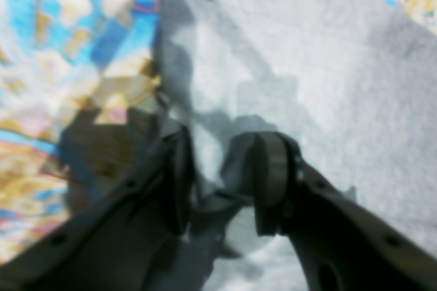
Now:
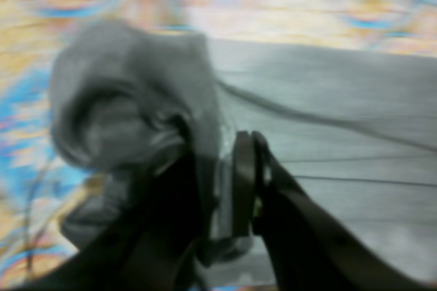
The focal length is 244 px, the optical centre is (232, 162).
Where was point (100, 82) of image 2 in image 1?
out of view
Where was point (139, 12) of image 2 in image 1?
out of view
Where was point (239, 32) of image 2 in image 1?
out of view
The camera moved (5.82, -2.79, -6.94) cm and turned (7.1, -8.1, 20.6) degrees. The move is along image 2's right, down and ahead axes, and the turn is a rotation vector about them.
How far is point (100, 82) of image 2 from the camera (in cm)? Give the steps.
In image 1: out of view, so can't triangulate
Estimated depth: about 15.9 cm
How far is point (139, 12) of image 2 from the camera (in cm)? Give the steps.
In image 1: out of view, so can't triangulate
Estimated depth: about 17.8 cm
